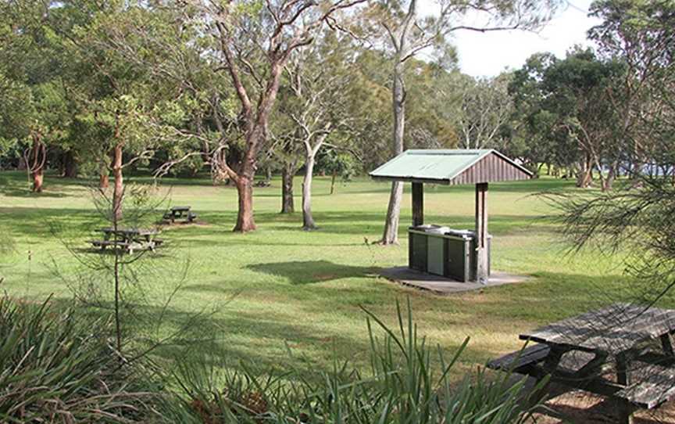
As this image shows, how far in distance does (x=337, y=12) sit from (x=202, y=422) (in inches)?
774

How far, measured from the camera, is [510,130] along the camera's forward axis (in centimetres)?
5875

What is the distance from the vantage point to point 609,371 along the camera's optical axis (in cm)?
506

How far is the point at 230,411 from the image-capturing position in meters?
2.51

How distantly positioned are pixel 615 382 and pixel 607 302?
353 centimetres

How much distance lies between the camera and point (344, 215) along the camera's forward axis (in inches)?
1062

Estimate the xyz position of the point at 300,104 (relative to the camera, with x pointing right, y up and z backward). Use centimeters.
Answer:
(-126, 365, -2250)

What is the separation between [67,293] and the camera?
9758 mm

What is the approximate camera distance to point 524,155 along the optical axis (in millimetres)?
57156

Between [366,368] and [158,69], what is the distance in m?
15.8

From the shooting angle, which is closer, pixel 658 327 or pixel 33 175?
pixel 658 327

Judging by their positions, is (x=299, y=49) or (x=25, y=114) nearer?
(x=25, y=114)

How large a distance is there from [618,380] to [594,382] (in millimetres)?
217

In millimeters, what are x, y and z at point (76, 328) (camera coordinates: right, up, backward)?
(-1367, -613, -3471)

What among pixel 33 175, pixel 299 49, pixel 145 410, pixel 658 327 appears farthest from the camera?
pixel 33 175

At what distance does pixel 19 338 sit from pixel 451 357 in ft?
16.4

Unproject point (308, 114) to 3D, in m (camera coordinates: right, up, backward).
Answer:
(-0.98, 3.36, -22.83)

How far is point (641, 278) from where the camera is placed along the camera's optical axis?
396cm

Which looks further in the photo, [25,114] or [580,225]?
[25,114]

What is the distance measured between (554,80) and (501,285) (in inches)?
1431

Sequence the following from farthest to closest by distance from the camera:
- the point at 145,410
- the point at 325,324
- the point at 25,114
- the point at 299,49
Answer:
1. the point at 299,49
2. the point at 25,114
3. the point at 325,324
4. the point at 145,410

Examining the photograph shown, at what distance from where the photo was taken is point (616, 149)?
4.14 m

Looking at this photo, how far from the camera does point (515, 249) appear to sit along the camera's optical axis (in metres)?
16.0
